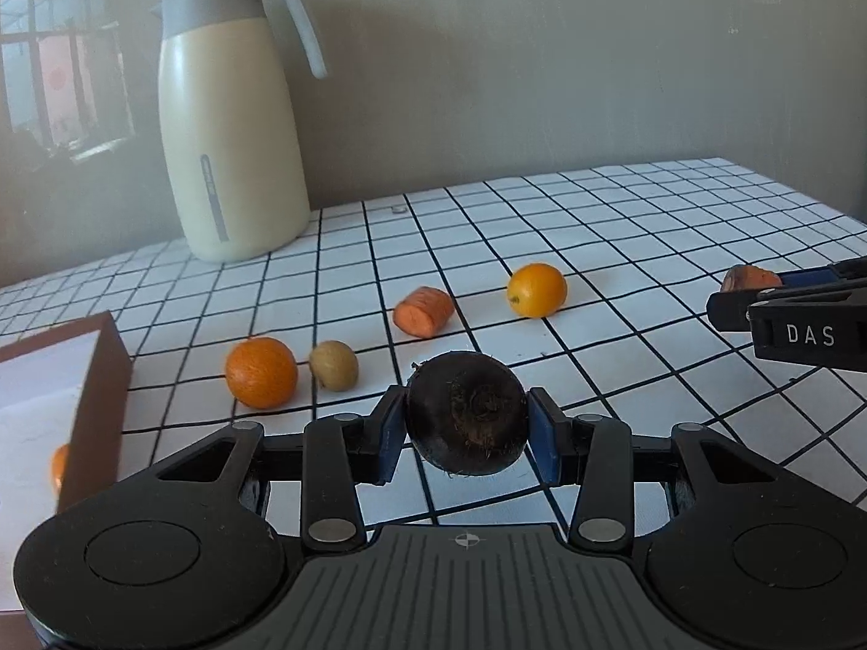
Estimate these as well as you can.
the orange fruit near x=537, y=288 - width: 3.7 centimeters
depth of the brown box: 21.0 centimeters
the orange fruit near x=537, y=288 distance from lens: 26.7 centimeters
